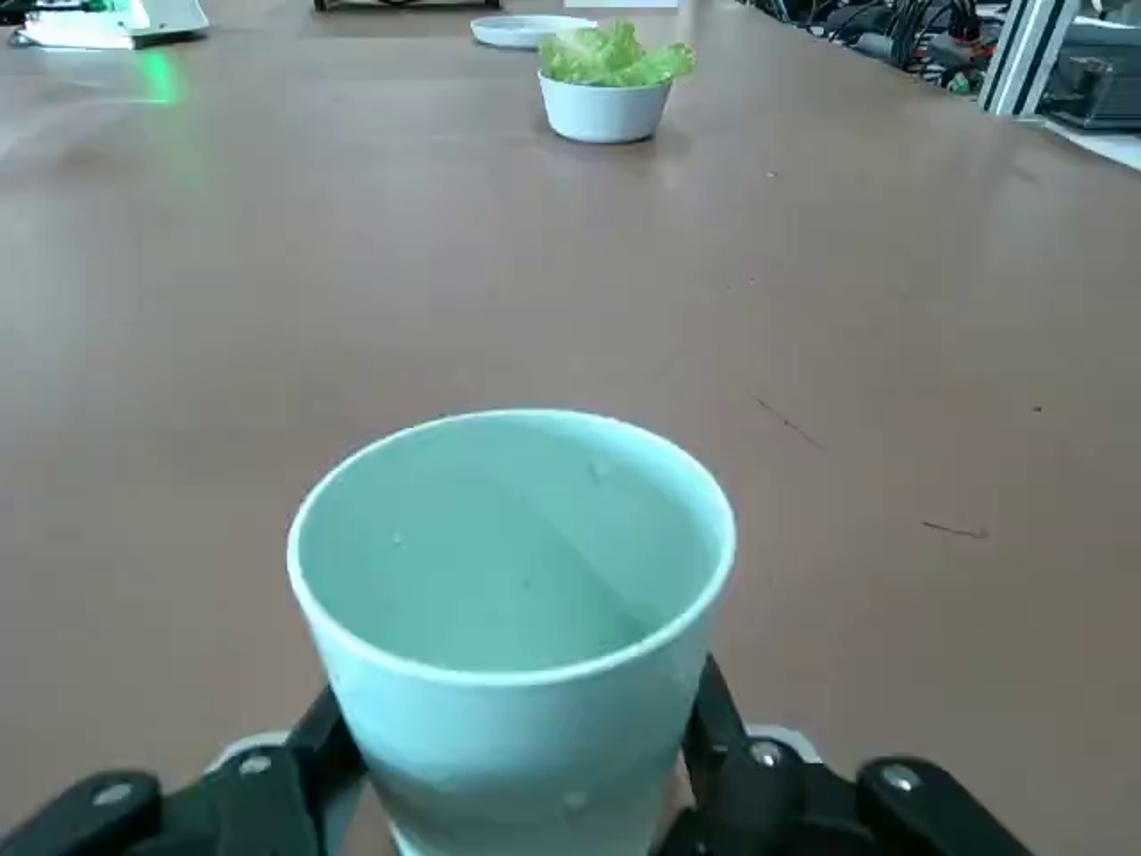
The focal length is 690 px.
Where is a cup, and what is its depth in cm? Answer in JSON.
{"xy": [508, 575], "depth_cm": 15.1}
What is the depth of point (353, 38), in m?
1.00
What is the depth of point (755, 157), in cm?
57.4
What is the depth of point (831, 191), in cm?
51.0
